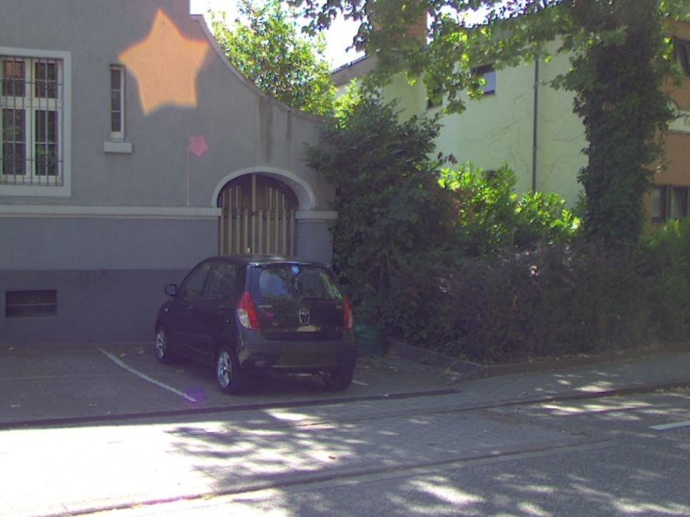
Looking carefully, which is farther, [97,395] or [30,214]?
[30,214]

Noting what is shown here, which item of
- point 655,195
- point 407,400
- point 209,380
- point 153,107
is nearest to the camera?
point 407,400

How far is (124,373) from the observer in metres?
9.33

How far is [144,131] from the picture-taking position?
40.5 ft

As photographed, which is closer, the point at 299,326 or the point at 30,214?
the point at 299,326

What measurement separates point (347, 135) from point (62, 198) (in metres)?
5.12

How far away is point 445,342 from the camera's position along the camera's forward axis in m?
11.3

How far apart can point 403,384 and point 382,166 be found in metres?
5.09

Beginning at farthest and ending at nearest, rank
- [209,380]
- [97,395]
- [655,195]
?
[655,195], [209,380], [97,395]

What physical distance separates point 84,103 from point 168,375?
4.85 meters

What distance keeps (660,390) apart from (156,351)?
6.28 metres

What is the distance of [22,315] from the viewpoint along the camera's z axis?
37.6ft

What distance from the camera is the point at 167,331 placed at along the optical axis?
10.7 m

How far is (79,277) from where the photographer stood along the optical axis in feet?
38.8

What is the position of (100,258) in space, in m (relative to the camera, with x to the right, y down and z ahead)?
(-3.91, 0.00, 12.04)

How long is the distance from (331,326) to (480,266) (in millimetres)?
2954

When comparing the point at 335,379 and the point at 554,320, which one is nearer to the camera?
the point at 335,379

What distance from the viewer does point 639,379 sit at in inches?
418

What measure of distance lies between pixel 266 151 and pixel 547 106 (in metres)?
10.2

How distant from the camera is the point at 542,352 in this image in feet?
38.2

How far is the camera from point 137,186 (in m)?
12.3

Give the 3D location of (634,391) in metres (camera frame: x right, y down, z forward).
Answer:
(3.32, 1.51, 10.01)

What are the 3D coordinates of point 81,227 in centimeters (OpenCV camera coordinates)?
(-418, -48, 1188)
